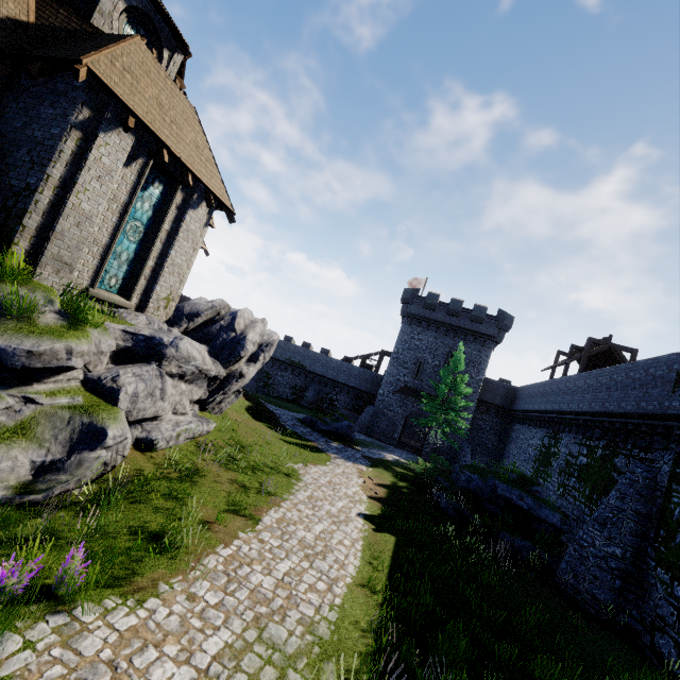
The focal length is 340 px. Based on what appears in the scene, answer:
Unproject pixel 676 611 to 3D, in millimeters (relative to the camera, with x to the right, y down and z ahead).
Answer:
(10223, 8253, 10336)

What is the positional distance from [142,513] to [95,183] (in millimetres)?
9225

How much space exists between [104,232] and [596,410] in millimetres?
23272

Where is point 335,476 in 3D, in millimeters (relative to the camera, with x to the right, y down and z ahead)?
(-238, 6789, 16906)

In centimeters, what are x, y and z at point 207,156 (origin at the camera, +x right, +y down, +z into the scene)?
(-554, -767, 1423)

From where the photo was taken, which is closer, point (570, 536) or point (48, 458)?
point (48, 458)

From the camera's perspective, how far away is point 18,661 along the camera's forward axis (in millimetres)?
4238

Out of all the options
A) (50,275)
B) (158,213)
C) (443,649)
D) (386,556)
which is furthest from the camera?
(158,213)

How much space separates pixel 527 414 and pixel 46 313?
1302 inches

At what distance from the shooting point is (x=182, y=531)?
754 cm

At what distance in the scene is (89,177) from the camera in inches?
384

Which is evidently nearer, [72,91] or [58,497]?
[58,497]

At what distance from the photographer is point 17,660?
13.9 ft

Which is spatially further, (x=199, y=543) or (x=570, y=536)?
(x=570, y=536)

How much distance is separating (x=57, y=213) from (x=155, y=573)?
948 cm

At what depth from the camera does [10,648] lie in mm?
4328

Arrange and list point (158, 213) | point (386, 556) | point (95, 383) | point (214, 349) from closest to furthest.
point (95, 383), point (386, 556), point (158, 213), point (214, 349)

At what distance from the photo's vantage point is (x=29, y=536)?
19.8 ft

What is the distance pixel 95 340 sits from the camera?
8711 mm

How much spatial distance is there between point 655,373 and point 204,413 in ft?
63.7

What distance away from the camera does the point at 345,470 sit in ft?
62.1

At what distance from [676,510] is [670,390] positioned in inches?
168

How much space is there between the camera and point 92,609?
5195 millimetres
